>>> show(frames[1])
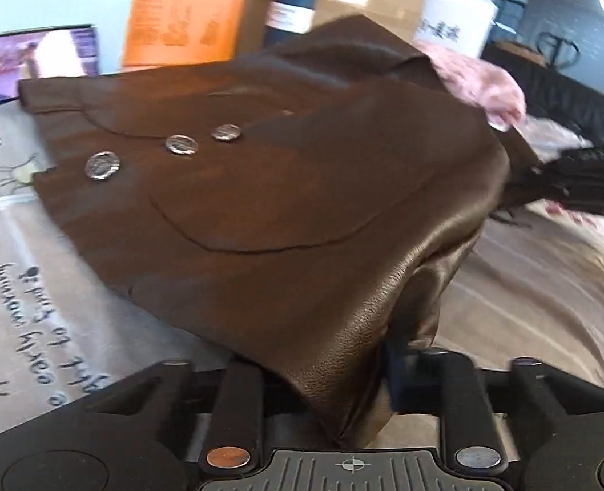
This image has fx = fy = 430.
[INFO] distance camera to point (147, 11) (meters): 0.490
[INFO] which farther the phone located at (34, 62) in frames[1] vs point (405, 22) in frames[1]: point (405, 22) in frames[1]
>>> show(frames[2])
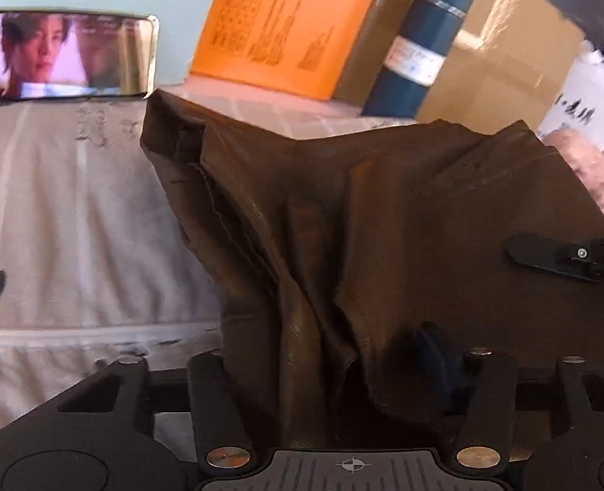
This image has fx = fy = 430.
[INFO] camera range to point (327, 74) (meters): 0.471
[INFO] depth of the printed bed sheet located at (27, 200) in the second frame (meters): 0.172
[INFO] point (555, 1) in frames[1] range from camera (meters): 4.147
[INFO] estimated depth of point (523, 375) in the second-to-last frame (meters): 0.079
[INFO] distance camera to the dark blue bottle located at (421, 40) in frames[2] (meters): 0.415
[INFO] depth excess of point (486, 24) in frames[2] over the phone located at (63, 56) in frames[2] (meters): 0.228
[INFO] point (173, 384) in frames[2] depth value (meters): 0.094
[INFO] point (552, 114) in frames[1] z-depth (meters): 1.527
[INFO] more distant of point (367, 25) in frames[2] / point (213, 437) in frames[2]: point (367, 25) in frames[2]
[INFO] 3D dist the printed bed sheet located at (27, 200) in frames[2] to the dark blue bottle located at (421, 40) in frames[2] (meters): 0.409
